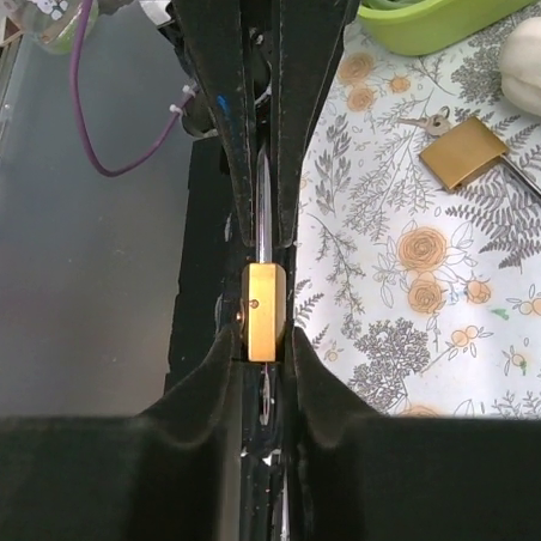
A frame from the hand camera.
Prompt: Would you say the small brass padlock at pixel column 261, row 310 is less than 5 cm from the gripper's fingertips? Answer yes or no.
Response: Yes.

